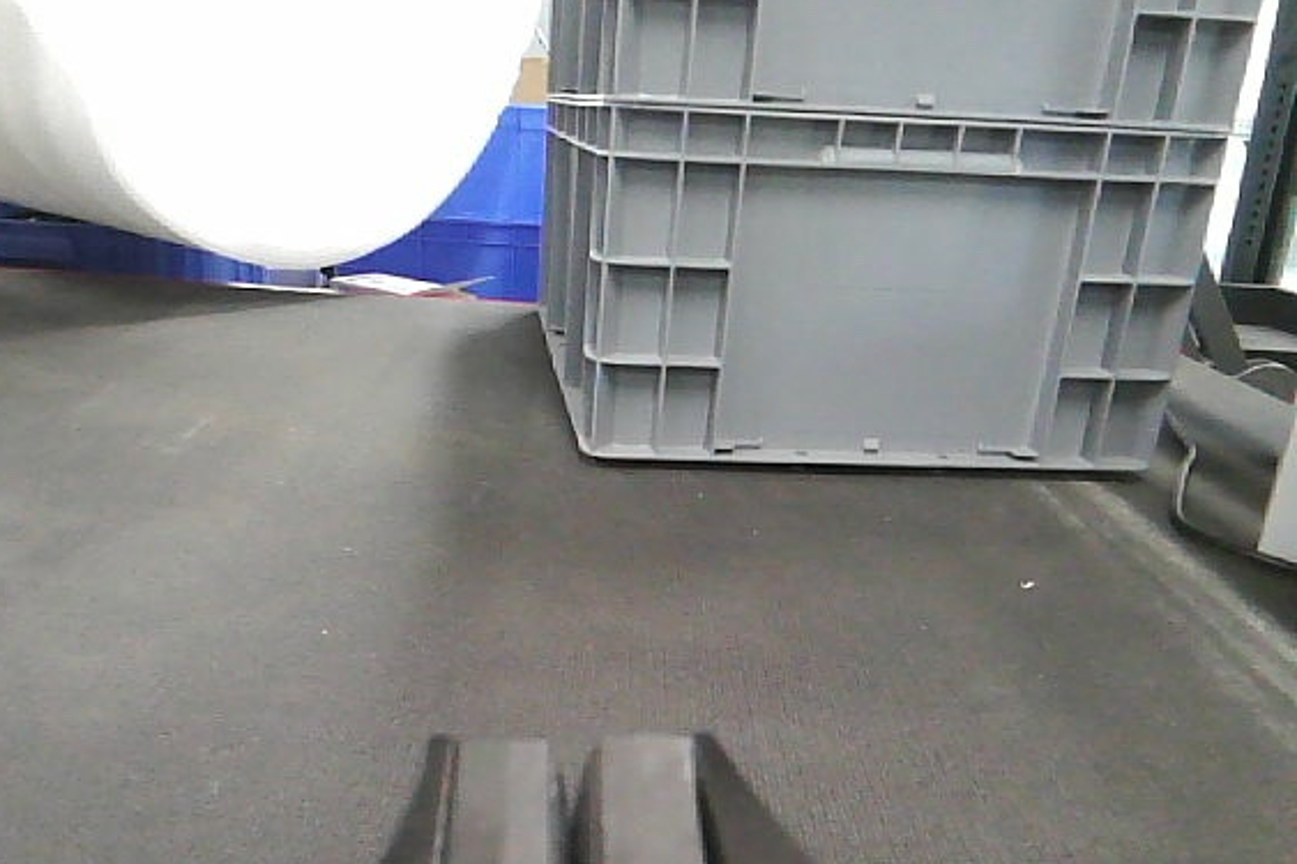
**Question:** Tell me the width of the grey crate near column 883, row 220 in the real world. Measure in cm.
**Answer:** roughly 22.0 cm

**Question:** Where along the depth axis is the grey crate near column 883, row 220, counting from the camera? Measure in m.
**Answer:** roughly 0.724 m

